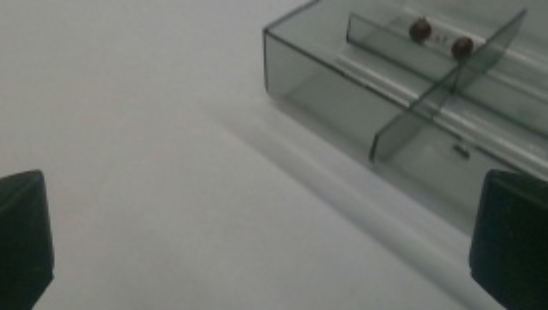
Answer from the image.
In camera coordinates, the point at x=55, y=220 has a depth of 6.7 in.
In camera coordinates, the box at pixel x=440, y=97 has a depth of 7.9 in.
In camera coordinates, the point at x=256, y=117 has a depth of 8.4 in.
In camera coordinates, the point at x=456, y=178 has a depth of 7.0 in.
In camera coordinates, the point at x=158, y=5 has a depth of 11.1 in.
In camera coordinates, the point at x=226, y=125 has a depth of 8.3 in.
